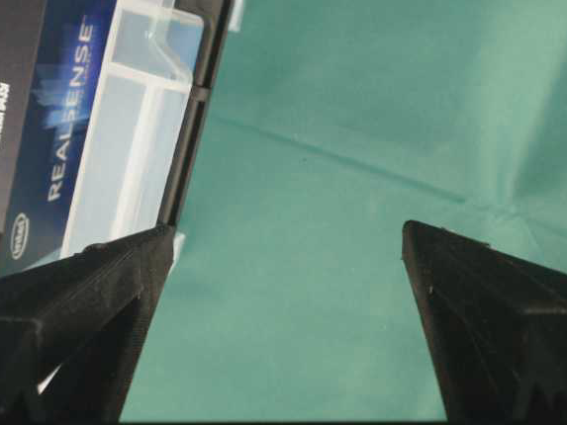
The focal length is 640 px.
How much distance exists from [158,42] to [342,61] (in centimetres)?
17.3

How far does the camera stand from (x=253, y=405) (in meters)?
0.40

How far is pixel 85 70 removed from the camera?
29.2cm

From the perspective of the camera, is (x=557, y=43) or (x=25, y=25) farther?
(x=557, y=43)

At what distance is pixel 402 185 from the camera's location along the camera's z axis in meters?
0.36

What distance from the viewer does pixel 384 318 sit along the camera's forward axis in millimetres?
381

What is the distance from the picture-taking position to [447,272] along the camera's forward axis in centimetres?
12.6

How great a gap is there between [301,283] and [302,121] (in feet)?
0.31

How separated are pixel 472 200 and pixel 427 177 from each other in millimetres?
28

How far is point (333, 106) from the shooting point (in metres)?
0.36

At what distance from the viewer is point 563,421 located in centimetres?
8.2

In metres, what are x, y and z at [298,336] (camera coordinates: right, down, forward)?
(0.009, 0.075, 0.388)

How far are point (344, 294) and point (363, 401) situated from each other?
0.07 meters

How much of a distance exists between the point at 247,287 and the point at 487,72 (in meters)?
0.18

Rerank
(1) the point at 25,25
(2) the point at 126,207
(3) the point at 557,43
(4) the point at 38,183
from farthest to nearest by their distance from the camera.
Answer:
(3) the point at 557,43 > (4) the point at 38,183 > (1) the point at 25,25 > (2) the point at 126,207

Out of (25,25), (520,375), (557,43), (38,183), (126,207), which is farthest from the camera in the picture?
(557,43)

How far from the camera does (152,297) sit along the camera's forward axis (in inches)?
5.94

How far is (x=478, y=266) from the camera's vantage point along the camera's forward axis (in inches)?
4.45

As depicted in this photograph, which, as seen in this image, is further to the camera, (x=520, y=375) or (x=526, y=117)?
(x=526, y=117)

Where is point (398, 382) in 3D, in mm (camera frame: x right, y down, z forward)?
(69, 103, 388)

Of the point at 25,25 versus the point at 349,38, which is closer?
the point at 25,25

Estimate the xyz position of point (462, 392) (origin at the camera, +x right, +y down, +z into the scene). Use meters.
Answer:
(0.033, 0.034, 0.120)
